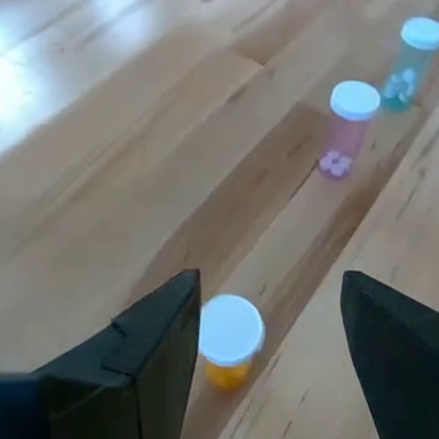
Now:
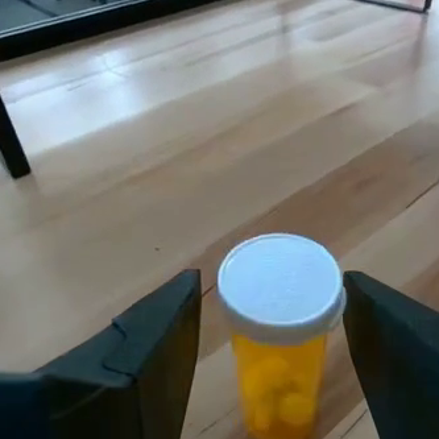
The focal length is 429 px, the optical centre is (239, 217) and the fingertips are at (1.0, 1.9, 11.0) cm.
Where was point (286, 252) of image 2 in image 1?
[224, 309]
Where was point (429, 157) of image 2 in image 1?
[306, 144]
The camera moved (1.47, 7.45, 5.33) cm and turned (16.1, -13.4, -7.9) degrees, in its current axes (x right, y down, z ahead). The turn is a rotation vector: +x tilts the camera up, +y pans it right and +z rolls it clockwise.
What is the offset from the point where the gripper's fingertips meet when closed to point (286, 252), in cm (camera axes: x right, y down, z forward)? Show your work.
Match in image 1: (224, 309)
Lens distortion: small
Corrected for the turn = (224, 309) rotated by (-16.1, 13.4, 7.9) degrees = (306, 454)
Parallax in y = 454 - 252 = 202 px
Pixels from centre = 454 - 217 = 237 px
Depth = (focal length * move down - pixels from centre * move ahead) / parallax = (429 * 7.45 - 237 * 5.33) / 202 = (3196.05 - 1263.21) / 202 = 1932.84 / 202 = 9.6 cm
Right of the camera = (x - centre x) * depth / focal length = (286 - 239) * 9.6 / 429 = 1.1 cm
Down from the camera = (y - centre y) * depth / focal length = (252 - 217) * 9.6 / 429 = 0.8 cm
From the fingertips = (right, down, depth) - fingertips = (1.1, 0.8, 9.6) - (1.0, 1.9, 11.0) = (0.1, -1.1, -1.4) cm
Between the fingers? maybe
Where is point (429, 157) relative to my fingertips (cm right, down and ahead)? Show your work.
Match in image 1: (306, 144)
Lens distortion: small
Corrected for the turn = (306, 144) rotated by (-16.1, 13.4, 7.9) degrees = (416, 283)
Parallax in y = 283 - 157 = 126 px
Pixels from centre = 283 - 217 = 66 px
Depth = (focal length * move down - pixels from centre * move ahead) / parallax = (429 * 7.45 - 66 * 5.33) / 126 = (3196.05 - 351.78) / 126 = 2844.27 / 126 = 22.6 cm
Right of the camera = (x - centre x) * depth / focal length = (429 - 239) * 22.6 / 429 = 10.0 cm
Down from the camera = (y - centre y) * depth / focal length = (157 - 217) * 22.6 / 429 = -3.2 cm
From the fingertips = (right, down, depth) - fingertips = (10.0, -3.2, 22.6) - (1.0, 1.9, 11.0) = (9.0, -5.1, 11.6) cm
Between the fingers? no
